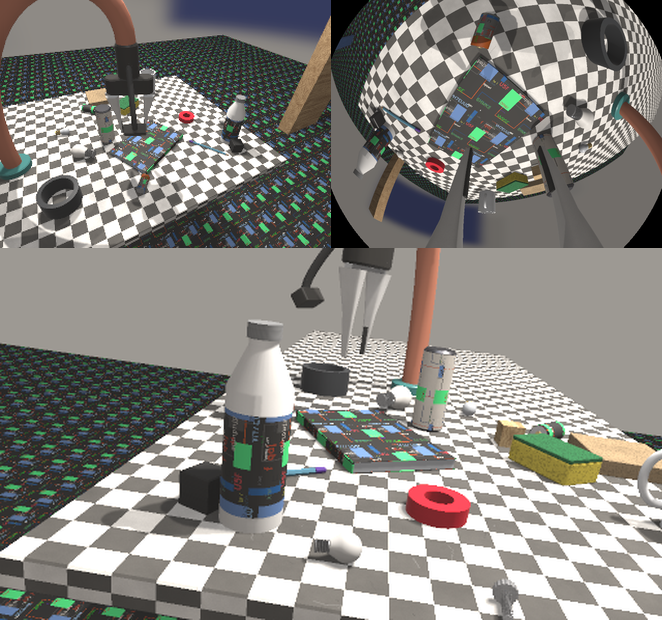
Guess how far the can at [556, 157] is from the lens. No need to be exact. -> 18 centimeters
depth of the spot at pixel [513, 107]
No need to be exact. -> 18 centimeters
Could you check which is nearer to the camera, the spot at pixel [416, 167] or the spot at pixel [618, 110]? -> The spot at pixel [618, 110]
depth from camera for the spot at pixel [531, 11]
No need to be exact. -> 10 centimeters
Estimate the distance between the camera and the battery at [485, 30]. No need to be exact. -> 10 centimeters
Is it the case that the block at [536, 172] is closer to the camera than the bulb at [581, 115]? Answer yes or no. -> No
